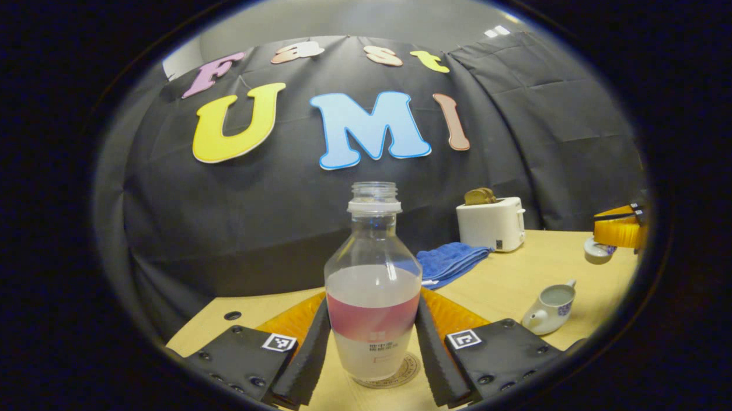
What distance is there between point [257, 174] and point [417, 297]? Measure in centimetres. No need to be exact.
53cm

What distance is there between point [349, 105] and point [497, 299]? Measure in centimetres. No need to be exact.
74cm

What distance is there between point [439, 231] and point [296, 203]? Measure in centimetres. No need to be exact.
47cm

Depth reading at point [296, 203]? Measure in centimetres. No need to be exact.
49cm

